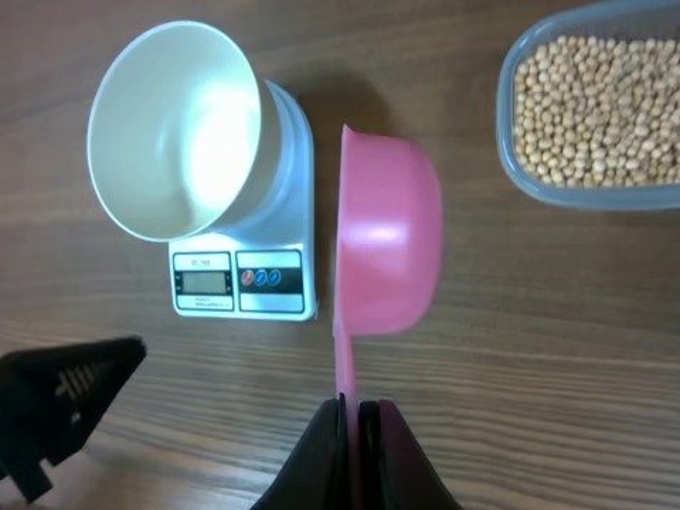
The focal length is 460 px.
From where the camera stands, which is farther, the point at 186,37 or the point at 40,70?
the point at 40,70

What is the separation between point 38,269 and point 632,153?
0.619 meters

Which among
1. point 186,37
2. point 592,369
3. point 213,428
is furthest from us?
point 213,428

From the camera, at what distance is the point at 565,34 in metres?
0.275

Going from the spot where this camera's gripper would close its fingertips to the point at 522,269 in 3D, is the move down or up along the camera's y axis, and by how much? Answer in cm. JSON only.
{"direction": "up", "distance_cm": 2.4}

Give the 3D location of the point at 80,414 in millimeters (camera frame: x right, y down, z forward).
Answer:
(-166, 102, 298)

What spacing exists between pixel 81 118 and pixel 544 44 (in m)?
0.507

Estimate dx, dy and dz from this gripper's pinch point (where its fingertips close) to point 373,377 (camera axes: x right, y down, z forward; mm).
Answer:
(24, 68, 290)

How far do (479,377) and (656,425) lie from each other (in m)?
0.120

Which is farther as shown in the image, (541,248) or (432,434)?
(432,434)

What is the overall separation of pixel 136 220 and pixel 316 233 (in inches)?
5.83

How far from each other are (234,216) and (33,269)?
37.1 centimetres

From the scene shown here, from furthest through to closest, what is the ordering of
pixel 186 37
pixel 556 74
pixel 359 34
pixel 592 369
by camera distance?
pixel 359 34, pixel 186 37, pixel 592 369, pixel 556 74

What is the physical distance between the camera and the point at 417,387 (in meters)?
0.369

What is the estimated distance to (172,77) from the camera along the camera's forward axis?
39.6 centimetres

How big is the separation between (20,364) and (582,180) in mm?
353

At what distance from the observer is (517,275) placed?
341 mm

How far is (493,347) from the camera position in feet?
1.136

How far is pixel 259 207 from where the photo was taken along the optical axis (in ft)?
1.234

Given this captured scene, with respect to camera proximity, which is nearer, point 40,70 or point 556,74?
point 556,74

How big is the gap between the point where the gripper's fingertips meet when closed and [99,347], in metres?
0.277

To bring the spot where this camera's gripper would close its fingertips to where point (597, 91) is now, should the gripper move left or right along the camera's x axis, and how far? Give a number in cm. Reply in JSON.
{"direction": "right", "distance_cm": 15.4}

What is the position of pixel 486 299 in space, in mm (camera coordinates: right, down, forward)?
(113, 34, 350)

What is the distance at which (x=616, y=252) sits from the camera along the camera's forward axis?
12.38 inches

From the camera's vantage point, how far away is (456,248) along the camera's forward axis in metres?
0.361

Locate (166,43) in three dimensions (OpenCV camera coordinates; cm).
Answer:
(-13.7, -16.7, 36.6)

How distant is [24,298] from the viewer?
573 millimetres
